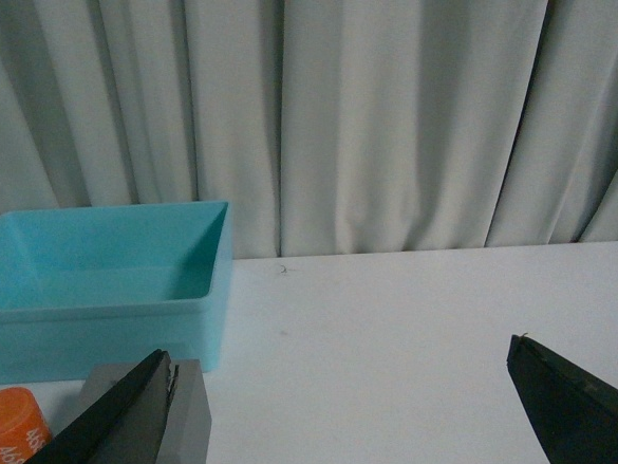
After turning the image a quarter turn clockwise, would the orange cylinder at (10, 427) sit below or above the rectangular-recess cube at (188, 433)?
Above.

To keep the rectangular-recess cube at (188, 433) from colliding with the orange cylinder at (10, 427), which sideways direction in the image should it not be moved, right or left?
Left.

